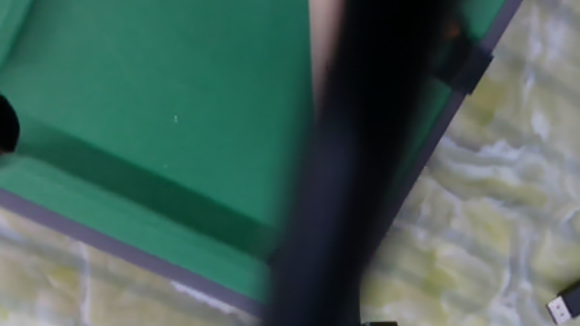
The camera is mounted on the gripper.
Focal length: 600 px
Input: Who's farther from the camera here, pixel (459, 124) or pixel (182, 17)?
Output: Pixel (459, 124)
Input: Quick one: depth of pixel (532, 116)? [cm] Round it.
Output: 38 centimeters
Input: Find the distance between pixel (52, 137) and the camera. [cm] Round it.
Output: 31 centimeters
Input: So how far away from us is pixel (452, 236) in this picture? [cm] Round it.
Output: 40 centimeters
